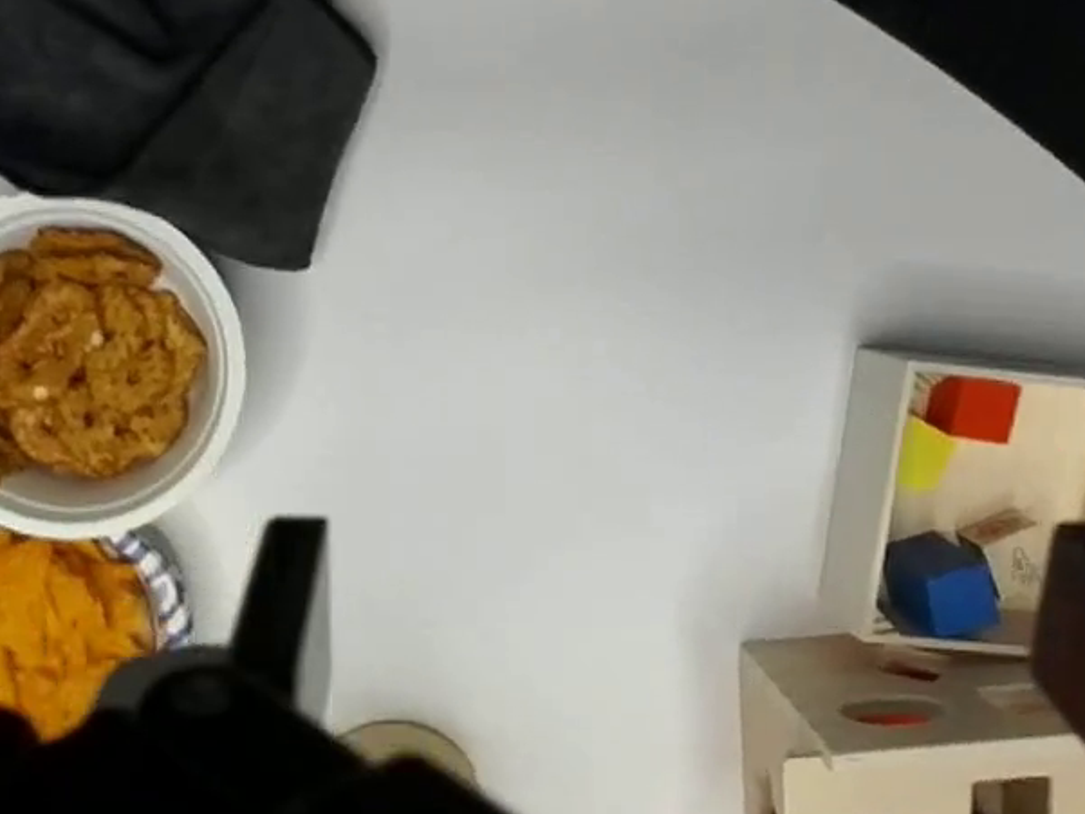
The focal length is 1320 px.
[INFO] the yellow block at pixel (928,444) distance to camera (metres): 0.638
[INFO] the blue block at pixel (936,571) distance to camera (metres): 0.629
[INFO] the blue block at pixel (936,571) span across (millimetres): 49
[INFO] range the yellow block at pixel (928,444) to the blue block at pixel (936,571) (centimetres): 6.0
